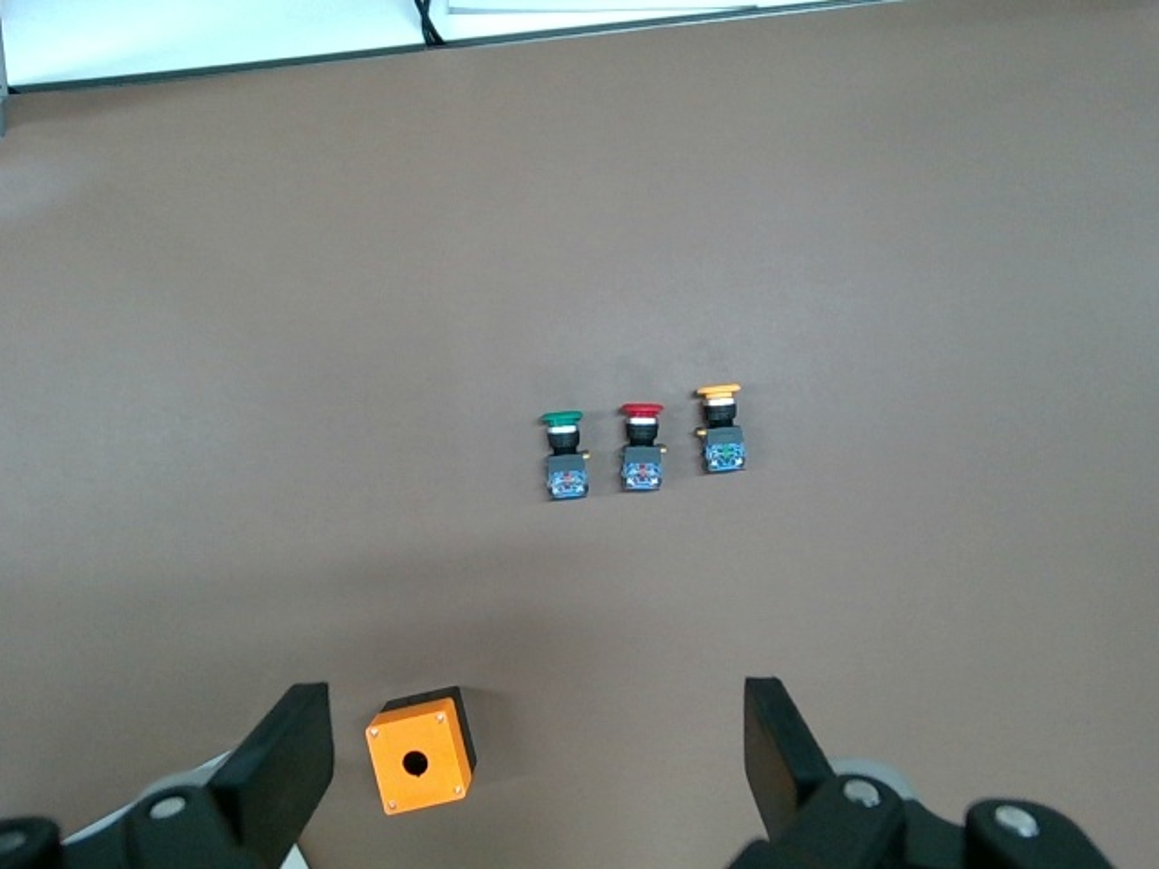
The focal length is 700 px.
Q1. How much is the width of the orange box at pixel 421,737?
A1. 8.3 centimetres.

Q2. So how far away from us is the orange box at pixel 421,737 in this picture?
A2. 59.5 centimetres.

